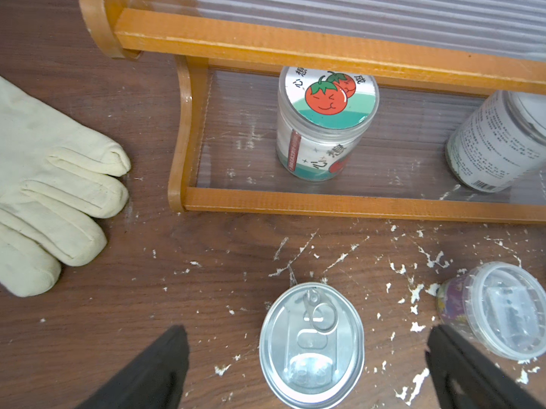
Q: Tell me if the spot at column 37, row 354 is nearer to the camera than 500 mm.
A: yes
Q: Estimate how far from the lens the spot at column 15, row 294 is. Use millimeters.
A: 240
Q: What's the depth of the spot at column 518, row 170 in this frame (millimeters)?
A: 216
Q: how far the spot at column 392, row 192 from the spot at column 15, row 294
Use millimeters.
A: 359
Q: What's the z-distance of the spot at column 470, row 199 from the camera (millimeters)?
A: 265
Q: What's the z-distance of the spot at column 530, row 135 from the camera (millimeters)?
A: 187
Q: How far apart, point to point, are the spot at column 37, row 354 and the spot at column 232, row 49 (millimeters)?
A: 272
